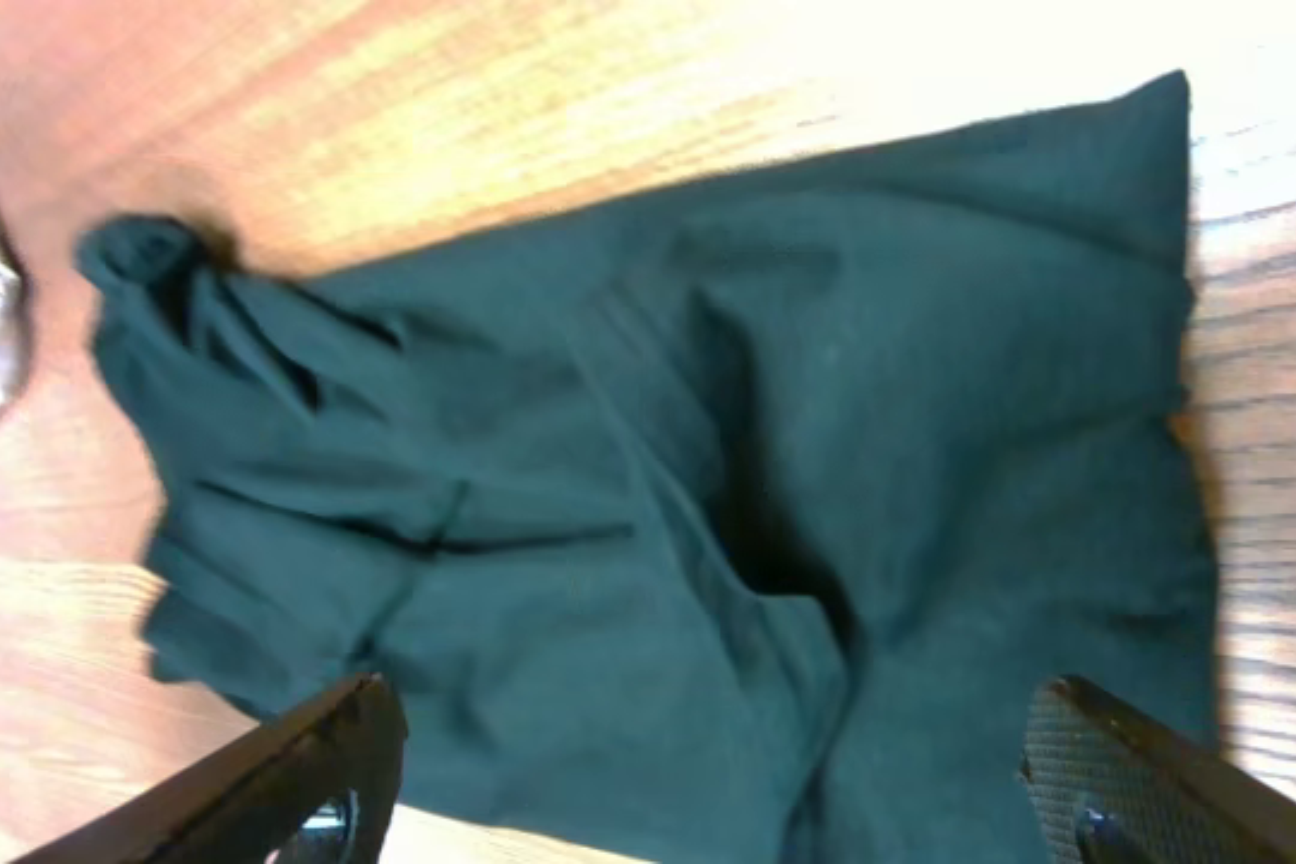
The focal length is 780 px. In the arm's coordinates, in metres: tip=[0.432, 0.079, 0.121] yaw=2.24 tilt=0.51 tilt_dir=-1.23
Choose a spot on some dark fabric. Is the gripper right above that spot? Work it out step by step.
Dark fabric: at (690, 466)
Going straight down, the gripper lands at: (933, 459)
Offset right in the image: about -0.068 m
Offset up in the image: about -0.011 m
Image right, in the arm's axes = (cos(yaw), sin(yaw)) = (cos(2.24), sin(2.24)) = (-0.620, 0.784)
Image up, in the arm's axes = (-sin(yaw), cos(yaw)) = (-0.784, -0.620)
Move = offset right * image right + offset up * image up = -0.068 * (-0.620, 0.784) + (-0.011) * (-0.784, -0.620) = (0.051, -0.046) m
New position = tip + move = (0.432, 0.079) + (0.051, -0.046) = (0.483, 0.033) m
Length of the move = sqrt(0.051^2 + (-0.046)^2) = 0.069 m
Lined up (within 0.02 m)? 0.069 >= 0.02, so no
